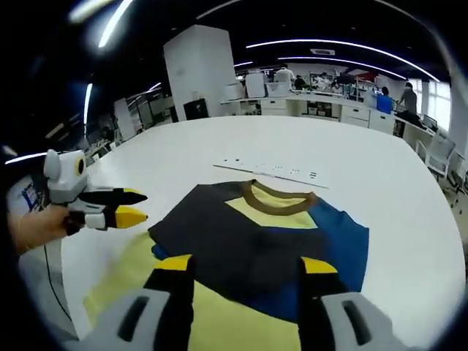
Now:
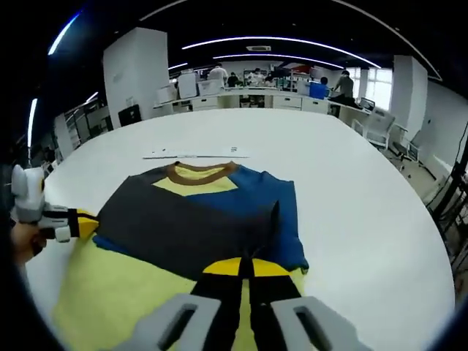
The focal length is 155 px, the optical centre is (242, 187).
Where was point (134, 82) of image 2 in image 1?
[199, 77]
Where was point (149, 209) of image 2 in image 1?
[221, 233]
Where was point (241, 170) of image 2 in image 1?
[321, 206]
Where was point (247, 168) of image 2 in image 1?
[327, 203]
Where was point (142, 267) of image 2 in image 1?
[207, 295]
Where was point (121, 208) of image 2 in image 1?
[188, 222]
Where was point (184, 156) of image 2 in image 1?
[261, 173]
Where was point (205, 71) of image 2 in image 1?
[271, 71]
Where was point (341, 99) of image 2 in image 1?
[406, 115]
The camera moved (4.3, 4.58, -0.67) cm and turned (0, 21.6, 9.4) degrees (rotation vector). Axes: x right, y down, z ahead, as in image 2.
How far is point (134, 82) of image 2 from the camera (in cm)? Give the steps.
Match in image 1: (199, 77)
Lens distortion: too large to triangulate
Depth ≈ 166.2 cm
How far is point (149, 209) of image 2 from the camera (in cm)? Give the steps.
Match in image 1: (221, 233)
Lens distortion: too large to triangulate
Depth ≈ 20.3 cm
